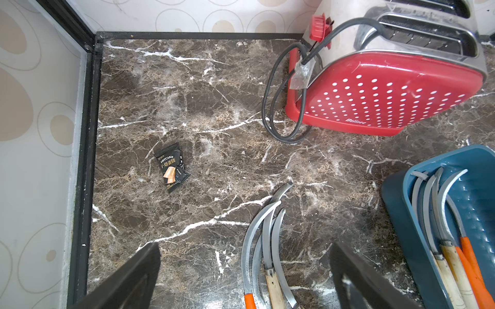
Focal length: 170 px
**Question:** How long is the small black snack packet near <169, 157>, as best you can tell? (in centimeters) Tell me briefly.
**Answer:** Estimated 7.7 cm.

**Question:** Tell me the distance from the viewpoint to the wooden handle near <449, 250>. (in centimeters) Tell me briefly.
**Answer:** Maybe 35.6 cm.

